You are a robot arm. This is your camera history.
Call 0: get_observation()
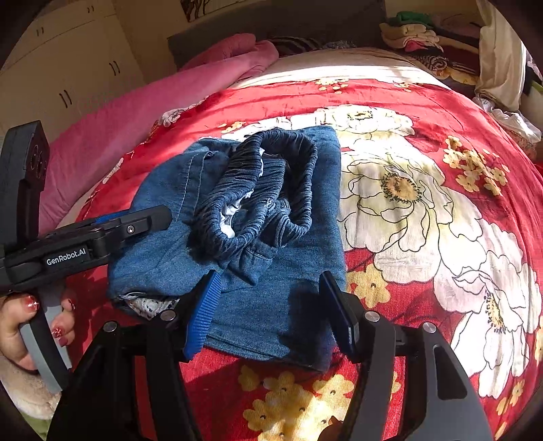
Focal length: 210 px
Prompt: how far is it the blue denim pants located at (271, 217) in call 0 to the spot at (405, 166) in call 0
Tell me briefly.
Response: Estimated: 16.5 cm.

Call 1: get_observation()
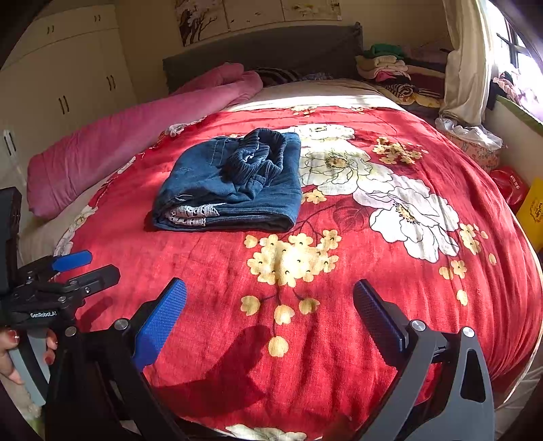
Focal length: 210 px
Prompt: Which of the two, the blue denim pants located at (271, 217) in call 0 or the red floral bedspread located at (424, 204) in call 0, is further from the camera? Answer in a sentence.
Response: The red floral bedspread, it's more distant.

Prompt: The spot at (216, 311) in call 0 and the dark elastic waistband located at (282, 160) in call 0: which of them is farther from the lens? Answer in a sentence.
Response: The dark elastic waistband located at (282, 160) in call 0 is further.

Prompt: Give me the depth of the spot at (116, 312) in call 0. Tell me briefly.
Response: 15.4 cm or so.

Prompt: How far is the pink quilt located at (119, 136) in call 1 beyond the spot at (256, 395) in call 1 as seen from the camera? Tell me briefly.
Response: About 43.1 cm further away.

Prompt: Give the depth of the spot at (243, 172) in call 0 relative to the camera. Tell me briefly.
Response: 14.2 cm or so.

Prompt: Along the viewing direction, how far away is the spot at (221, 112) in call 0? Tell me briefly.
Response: Roughly 40.1 cm.

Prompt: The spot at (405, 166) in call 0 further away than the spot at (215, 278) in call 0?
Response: yes

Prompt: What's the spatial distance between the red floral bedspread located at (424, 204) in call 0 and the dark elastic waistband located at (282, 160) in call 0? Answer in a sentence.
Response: They're about 13.3 cm apart.

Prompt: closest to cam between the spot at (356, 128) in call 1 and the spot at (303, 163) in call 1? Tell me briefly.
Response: Should be the spot at (303, 163) in call 1.

